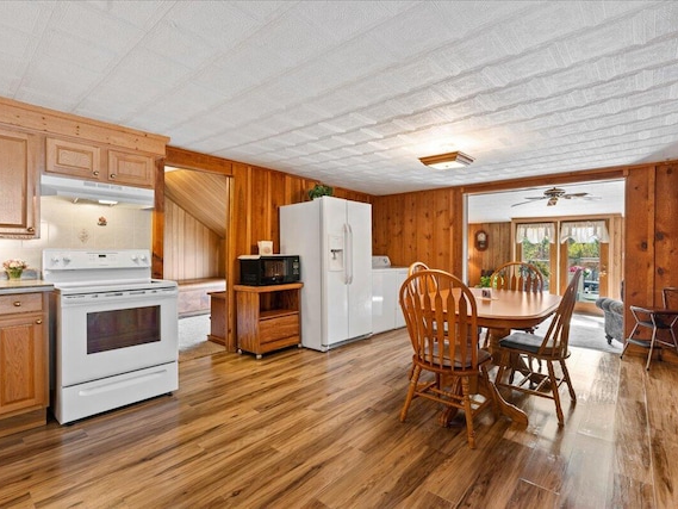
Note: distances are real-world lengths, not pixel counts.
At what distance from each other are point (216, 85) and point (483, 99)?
5.73 ft

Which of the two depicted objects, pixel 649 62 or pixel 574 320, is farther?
pixel 574 320

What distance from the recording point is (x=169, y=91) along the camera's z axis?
2.36 meters

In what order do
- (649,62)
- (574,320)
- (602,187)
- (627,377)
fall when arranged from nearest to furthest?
(649,62) < (627,377) < (602,187) < (574,320)

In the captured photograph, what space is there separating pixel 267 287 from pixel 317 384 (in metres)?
1.31

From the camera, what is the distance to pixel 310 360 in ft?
12.5

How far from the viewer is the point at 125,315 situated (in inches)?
106

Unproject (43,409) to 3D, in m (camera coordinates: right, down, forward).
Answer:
(-1.98, 1.04, 2.44)

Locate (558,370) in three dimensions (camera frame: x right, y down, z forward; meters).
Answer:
(2.16, 1.14, 3.47)

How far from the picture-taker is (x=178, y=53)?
1893 millimetres

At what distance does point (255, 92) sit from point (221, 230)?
5.75m

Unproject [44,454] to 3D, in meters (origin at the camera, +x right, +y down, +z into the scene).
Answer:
(-1.69, 1.15, 2.09)

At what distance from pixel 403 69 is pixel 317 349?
314 centimetres

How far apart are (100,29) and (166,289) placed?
1801 millimetres

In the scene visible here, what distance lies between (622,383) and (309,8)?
148 inches

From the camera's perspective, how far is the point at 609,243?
297 inches

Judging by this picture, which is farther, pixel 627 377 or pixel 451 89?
pixel 627 377

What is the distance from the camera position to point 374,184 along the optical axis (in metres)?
5.50

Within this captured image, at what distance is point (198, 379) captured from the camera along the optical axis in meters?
3.27

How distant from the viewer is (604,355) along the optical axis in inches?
154

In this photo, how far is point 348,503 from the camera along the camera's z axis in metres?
1.65

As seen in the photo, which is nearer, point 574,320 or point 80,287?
point 80,287

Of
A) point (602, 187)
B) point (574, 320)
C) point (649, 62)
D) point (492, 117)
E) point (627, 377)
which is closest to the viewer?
point (649, 62)
